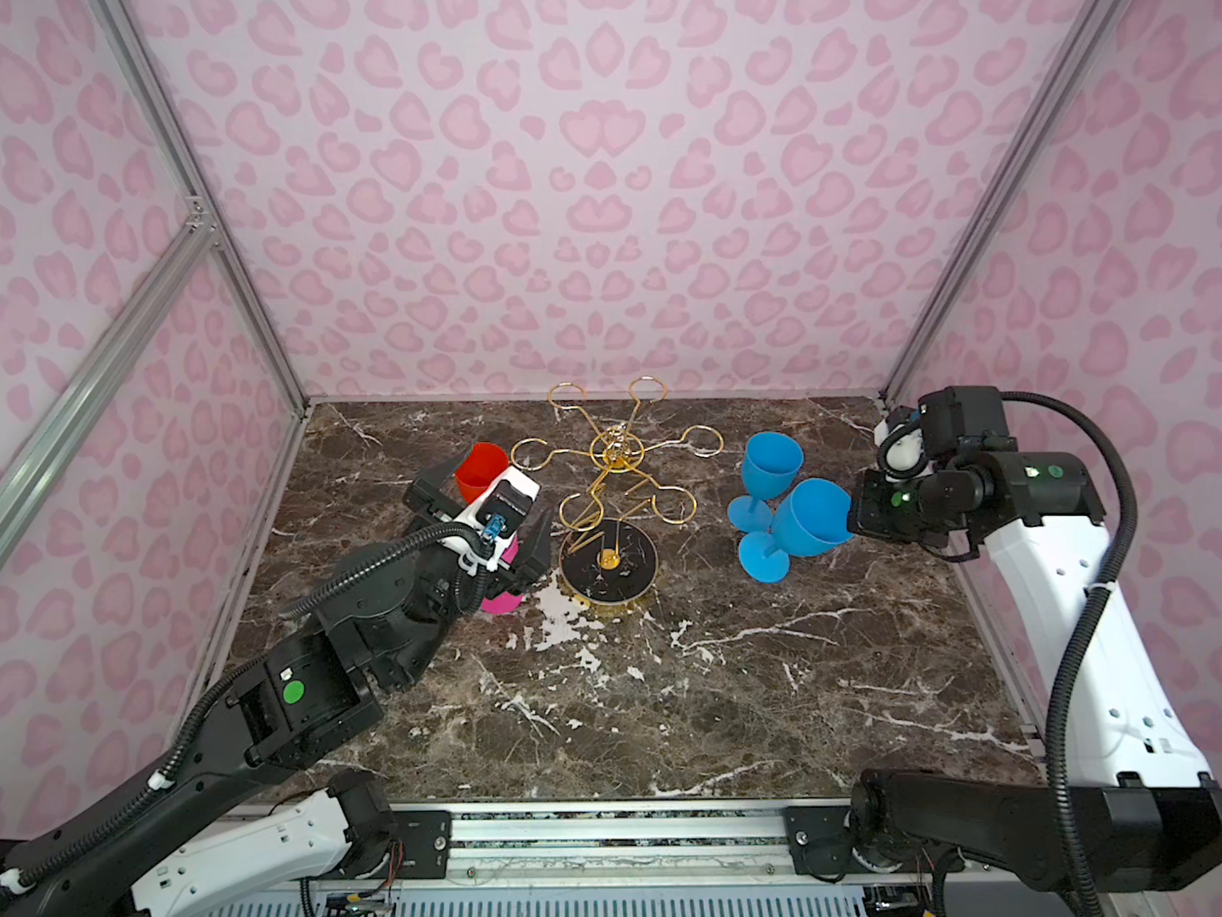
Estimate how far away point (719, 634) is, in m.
0.921
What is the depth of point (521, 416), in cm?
120.5
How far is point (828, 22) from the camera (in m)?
0.793
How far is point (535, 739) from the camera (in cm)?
83.1
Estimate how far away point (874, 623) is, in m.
0.933
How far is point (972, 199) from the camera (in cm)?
96.4
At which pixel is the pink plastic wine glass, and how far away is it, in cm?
(505, 603), 95.1 cm
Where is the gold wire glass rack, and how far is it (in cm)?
(605, 558), 96.7 cm
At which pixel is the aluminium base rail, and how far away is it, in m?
(502, 861), 0.739 m
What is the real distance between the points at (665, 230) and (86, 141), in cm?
77.4
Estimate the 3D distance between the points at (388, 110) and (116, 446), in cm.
57.4
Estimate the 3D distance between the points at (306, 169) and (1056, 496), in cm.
98.4
